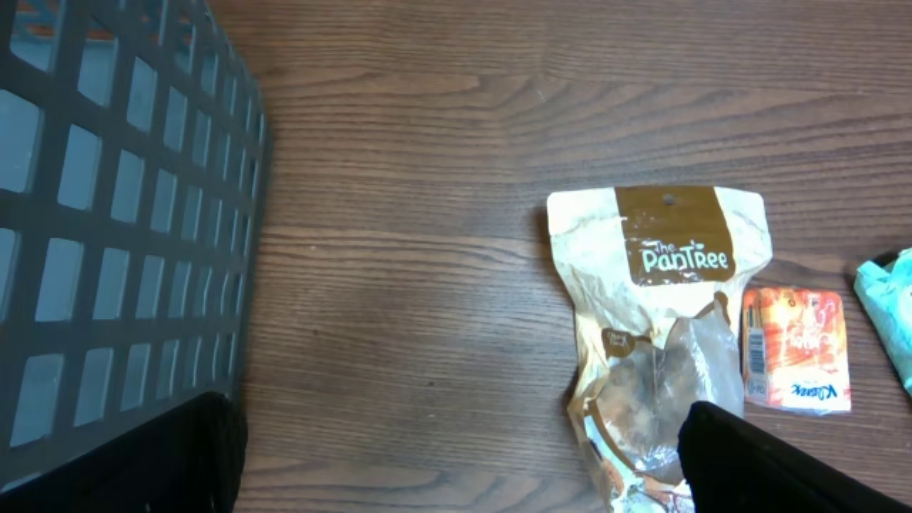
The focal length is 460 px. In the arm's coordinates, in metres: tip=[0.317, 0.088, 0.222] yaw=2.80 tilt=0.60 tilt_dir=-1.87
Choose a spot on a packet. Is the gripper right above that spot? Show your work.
Packet: at (795, 354)
Where the gripper would land: (466, 353)
Offset right in the picture ≈ 0.208 m
Offset up in the picture ≈ 0.004 m
Picture right, in the arm's axes = (cos(yaw), sin(yaw)) = (cos(2.80), sin(2.80)) = (-0.942, 0.335)
Picture up, in the arm's axes = (-sin(yaw), cos(yaw)) = (-0.335, -0.942)
Move = offset right × picture right + offset up × picture up = 0.208 × (-0.942, 0.335) + 0.004 × (-0.335, -0.942) = (-0.197, 0.066) m
New position = tip + move = (0.317, 0.088) + (-0.197, 0.066) = (0.120, 0.154) m
Length of the move = √((-0.197)² + 0.066²) = 0.208 m
Lined up (within 0.02 m)? 0.208 ≥ 0.02, so no
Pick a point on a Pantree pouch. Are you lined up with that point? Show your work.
Pantree pouch: at (660, 248)
Where the gripper would land: (466, 353)
Offset right in the picture ≈ 0.117 m
Offset up in the picture ≈ 0.067 m
Picture right, in the arm's axes = (cos(yaw), sin(yaw)) = (cos(2.80), sin(2.80)) = (-0.942, 0.335)
Picture up, in the arm's axes = (-sin(yaw), cos(yaw)) = (-0.335, -0.942)
Move = offset right × picture right + offset up × picture up = 0.117 × (-0.942, 0.335) + 0.067 × (-0.335, -0.942) = (-0.133, -0.024) m
New position = tip + move = (0.317, 0.088) + (-0.133, -0.024) = (0.184, 0.064) m
Length of the move = √((-0.133)² + (-0.024)²) = 0.135 m
Lined up (within 0.02 m)? 0.135 ≥ 0.02, so no
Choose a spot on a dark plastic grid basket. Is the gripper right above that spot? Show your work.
Dark plastic grid basket: at (137, 137)
Where the gripper would land: (466, 353)
Offset right in the picture ≈ -0.125 m
Offset up in the picture ≈ 0.089 m
Picture right, in the arm's axes = (cos(yaw), sin(yaw)) = (cos(2.80), sin(2.80)) = (-0.942, 0.335)
Picture up, in the arm's axes = (-sin(yaw), cos(yaw)) = (-0.335, -0.942)
Move = offset right × picture right + offset up × picture up = -0.125 × (-0.942, 0.335) + 0.089 × (-0.335, -0.942) = (0.088, -0.126) m
New position = tip + move = (0.317, 0.088) + (0.088, -0.126) = (0.405, -0.038) m
Length of the move = √(0.088² + (-0.126)²) = 0.154 m
Lined up (within 0.02 m)? 0.154 ≥ 0.02, so no
